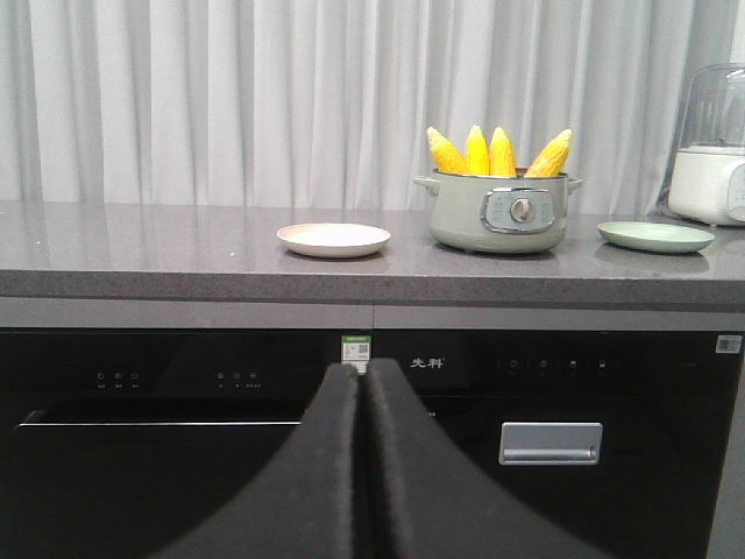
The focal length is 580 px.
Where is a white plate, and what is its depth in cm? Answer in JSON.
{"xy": [658, 238], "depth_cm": 110.9}
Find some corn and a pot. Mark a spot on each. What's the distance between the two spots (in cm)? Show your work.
Corn: pixel (550, 162), depth ≈ 101.5 cm
Pot: pixel (480, 214), depth ≈ 93.6 cm
Gap across the image ≈ 16.8 cm
Depth gap = 101.5 − 93.6 = 7.9 cm
Distance = √(gap across the image² + depth gap²) = √(16.8² + 7.9²) = 18.6 cm
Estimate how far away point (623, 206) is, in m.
1.48
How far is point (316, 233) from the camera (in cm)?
105.1
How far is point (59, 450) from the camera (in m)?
0.86
